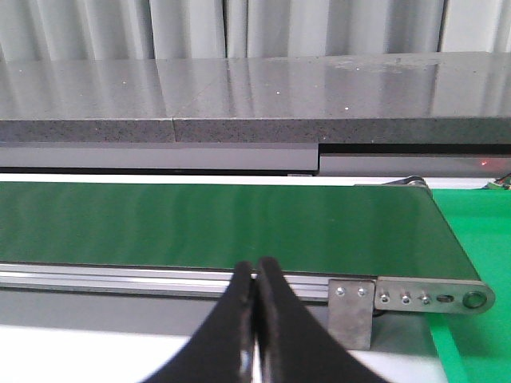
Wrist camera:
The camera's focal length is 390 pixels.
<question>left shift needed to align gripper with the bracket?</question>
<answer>No.</answer>
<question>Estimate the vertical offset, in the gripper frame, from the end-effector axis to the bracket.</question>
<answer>The vertical component of the bracket's offset from the gripper axis, in the wrist image, is 0.109 metres down.</answer>
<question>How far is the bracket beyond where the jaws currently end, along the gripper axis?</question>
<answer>Along the gripper's pointing direction, the bracket lies ahead of the fingertips by 0.143 metres.</answer>
